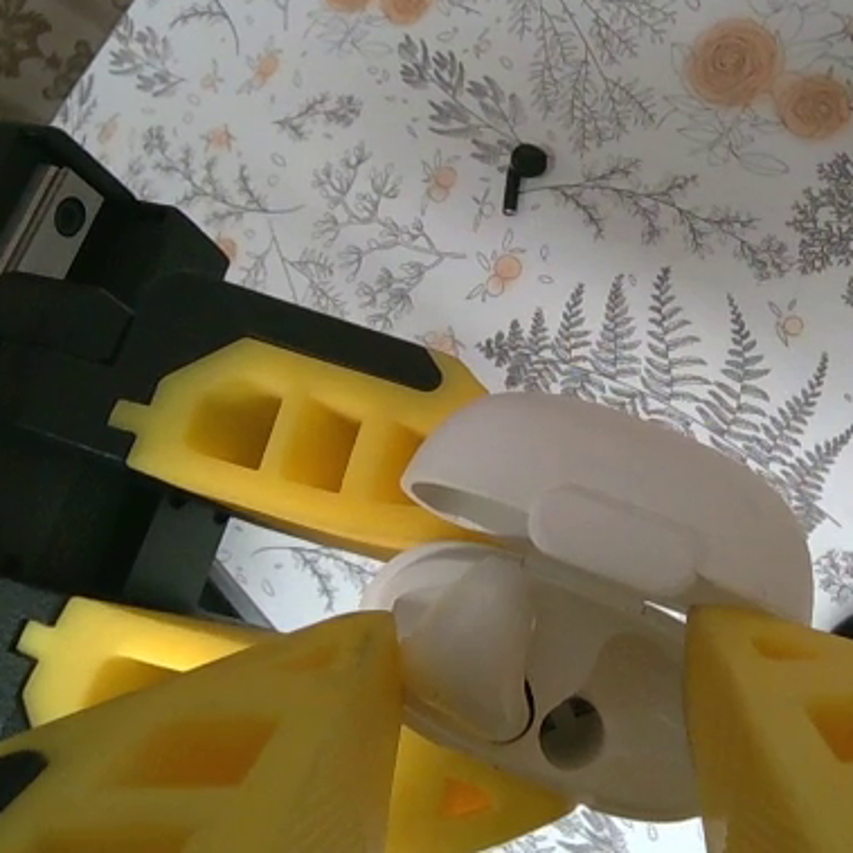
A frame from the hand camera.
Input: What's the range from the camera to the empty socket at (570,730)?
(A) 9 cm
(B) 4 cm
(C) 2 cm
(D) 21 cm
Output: (A) 9 cm
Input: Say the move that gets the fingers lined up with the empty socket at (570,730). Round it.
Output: Right 0 cm, down 1 cm.
